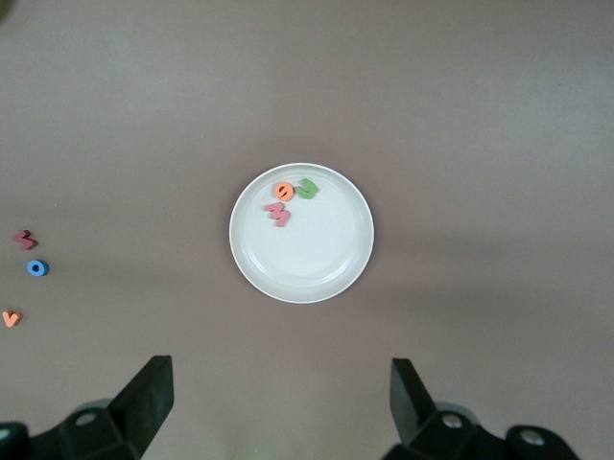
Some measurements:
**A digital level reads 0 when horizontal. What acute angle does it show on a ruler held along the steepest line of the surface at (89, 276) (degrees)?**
0 degrees

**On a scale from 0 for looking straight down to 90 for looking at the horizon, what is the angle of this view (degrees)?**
13 degrees

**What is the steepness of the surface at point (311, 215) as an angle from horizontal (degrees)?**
2 degrees

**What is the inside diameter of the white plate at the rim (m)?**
0.188 meters

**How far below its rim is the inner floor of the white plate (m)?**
0.018 meters

